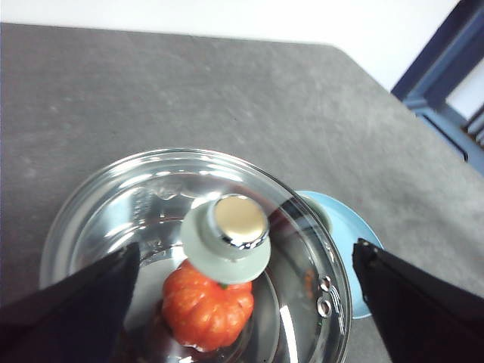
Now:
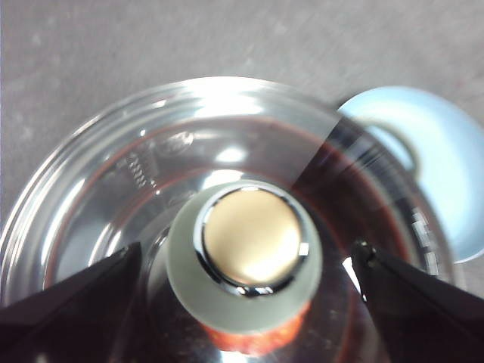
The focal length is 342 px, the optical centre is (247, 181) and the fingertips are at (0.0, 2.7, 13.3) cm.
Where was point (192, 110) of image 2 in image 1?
[192, 167]
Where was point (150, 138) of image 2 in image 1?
[160, 179]
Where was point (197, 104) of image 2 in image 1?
[196, 164]
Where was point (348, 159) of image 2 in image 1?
[293, 227]
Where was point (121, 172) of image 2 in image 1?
[130, 199]
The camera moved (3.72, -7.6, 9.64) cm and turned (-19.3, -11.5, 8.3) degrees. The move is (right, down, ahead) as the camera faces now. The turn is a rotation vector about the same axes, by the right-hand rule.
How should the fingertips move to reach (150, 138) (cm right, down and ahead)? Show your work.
Match in image 1: (160, 179)
Lens distortion: small
Without the rotation = (160, 179) rotated by (19.3, 11.5, -8.3) degrees = (220, 69)
Parallax in x = 220 - 150 = 70 px
Pixels from centre = 220 - 247 = -27 px
Depth = (focal length × move right - pixels from centre × move ahead) / parallax = (342 × 3.72 - (-27) × 9.64) / 70 = (1272.24 - (-260.28)) / 70 = 1532.52 / 70 = 21.9 cm
Right of the camera = (x - centre x) × depth / focal length = (150 - 247) × 21.9 / 342 = -6.2 cm
Down from the camera = (y - centre y) × depth / focal length = (138 - 181) × 21.9 / 342 = -2.8 cm
Offset = (right, down, depth) - fingertips = (-6.2, -2.8, 21.9) - (0.0, 2.7, 13.3) = (-6.2, -5.5, 8.6) cm
Between the fingers? no
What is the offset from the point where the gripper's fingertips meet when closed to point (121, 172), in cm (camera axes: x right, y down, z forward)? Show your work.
Match in image 1: (130, 199)
Lens distortion: small
Without the rotation = (130, 199) rotated by (19.3, 11.5, -8.3) degrees = (196, 95)
Parallax in y = 95 - 172 = -77 px
Pixels from centre = 95 - 181 = -86 px
Depth = (focal length × move down - pixels from centre × move ahead) / parallax = (342 × (-7.6) - (-86) × 9.64) / (-77) = (-2599.2 - (-829.04)) / (-77) = -1770.16 / (-77) = 23.0 cm
Right of the camera = (x - centre x) × depth / focal length = (121 - 247) × 23.0 / 342 = -8.5 cm
Down from the camera = (y - centre y) × depth / focal length = (172 - 181) × 23.0 / 342 = -0.6 cm
Offset = (right, down, depth) - fingertips = (-8.5, -0.6, 23.0) - (0.0, 2.7, 13.3) = (-8.5, -3.3, 9.7) cm
Between the fingers? no
